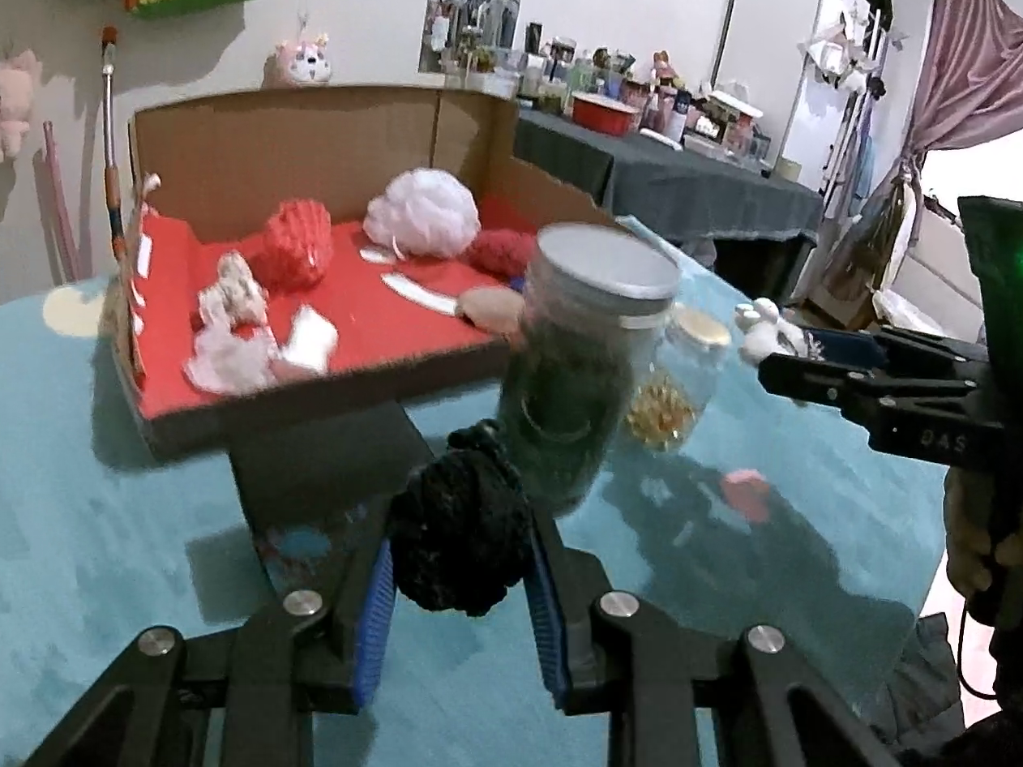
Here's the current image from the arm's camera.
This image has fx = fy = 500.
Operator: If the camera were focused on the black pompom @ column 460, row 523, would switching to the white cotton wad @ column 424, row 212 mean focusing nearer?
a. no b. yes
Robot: a. no
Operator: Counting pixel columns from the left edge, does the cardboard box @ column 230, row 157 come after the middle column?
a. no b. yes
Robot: a. no
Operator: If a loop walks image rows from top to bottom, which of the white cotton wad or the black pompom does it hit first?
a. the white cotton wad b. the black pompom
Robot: a. the white cotton wad
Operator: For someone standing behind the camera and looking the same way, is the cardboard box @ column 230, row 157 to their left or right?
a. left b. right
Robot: a. left
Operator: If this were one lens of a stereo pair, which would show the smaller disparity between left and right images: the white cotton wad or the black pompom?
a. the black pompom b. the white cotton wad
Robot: b. the white cotton wad
